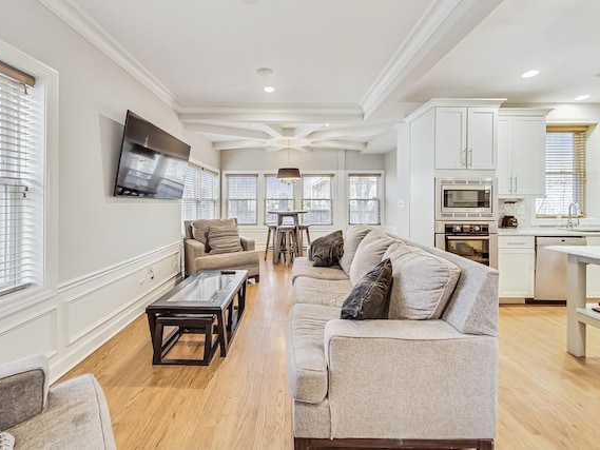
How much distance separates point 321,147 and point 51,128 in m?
6.01

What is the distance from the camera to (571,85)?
3680 mm

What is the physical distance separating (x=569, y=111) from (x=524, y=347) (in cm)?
350

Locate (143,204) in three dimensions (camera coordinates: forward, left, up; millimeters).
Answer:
(3383, 1776, 228)

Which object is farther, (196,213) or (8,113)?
(196,213)

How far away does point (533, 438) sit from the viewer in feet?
5.29

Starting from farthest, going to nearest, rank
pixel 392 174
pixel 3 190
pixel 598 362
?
pixel 392 174 → pixel 598 362 → pixel 3 190

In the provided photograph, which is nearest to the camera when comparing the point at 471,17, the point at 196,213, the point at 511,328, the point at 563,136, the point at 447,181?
the point at 471,17

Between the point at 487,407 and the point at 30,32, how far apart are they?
3.26 m

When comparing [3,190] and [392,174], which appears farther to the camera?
[392,174]

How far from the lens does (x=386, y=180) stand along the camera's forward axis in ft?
25.2

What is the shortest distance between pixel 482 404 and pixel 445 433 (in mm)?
212

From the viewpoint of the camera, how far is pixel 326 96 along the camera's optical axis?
13.3 ft

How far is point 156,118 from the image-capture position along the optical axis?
3632 mm

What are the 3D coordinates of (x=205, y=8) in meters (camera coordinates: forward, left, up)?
(2.18, 0.69, 1.57)

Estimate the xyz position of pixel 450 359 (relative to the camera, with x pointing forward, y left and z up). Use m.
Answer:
(1.38, -0.67, -0.60)

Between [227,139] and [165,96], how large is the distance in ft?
9.58

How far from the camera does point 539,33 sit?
101 inches

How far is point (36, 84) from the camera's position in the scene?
74.5 inches

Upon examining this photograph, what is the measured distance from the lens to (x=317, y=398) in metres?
1.35

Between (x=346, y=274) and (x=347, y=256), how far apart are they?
19 centimetres

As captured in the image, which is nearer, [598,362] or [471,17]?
[471,17]

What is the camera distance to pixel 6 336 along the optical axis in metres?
1.67
